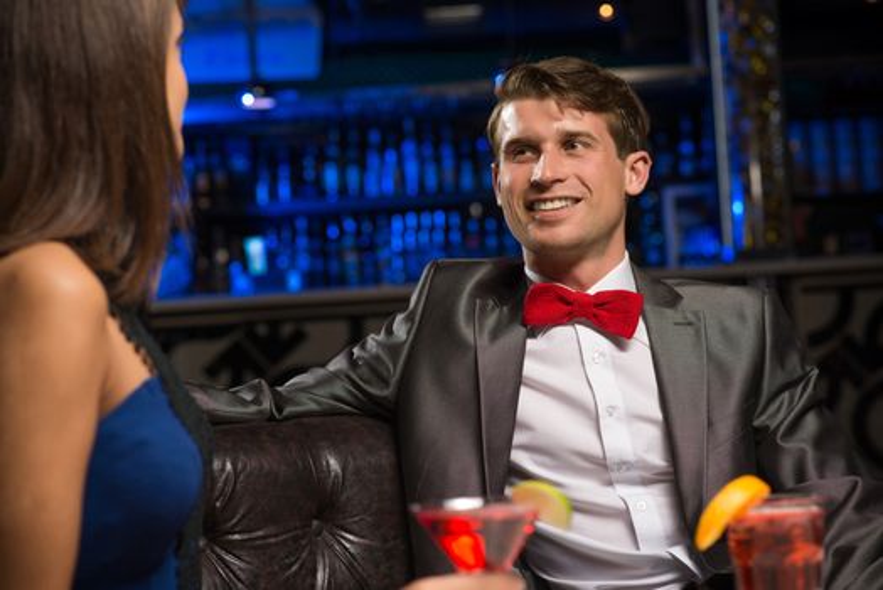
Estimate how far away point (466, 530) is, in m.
1.351
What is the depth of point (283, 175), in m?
7.309
